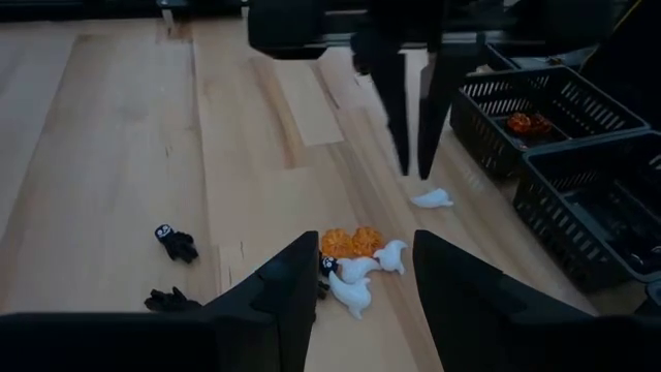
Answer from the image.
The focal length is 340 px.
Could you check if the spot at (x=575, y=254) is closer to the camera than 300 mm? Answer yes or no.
yes

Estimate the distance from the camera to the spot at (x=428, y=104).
204 mm

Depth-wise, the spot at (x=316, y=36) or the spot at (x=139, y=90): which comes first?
the spot at (x=316, y=36)

